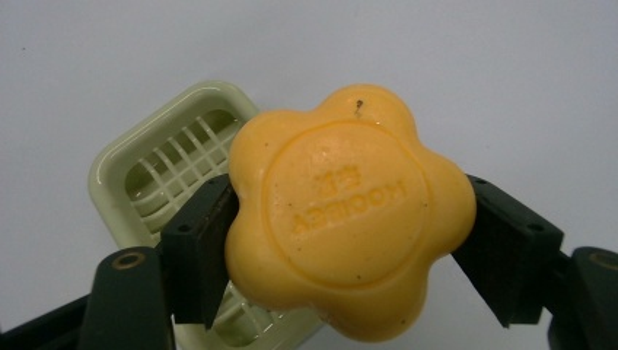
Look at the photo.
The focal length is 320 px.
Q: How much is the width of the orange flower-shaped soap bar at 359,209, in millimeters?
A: 55 mm.
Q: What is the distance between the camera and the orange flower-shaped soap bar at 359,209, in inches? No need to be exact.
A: 3 in.
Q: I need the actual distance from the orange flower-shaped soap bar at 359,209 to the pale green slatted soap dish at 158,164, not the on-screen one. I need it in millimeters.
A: 130 mm.
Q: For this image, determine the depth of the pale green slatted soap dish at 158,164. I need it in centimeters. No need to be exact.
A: 16 cm.
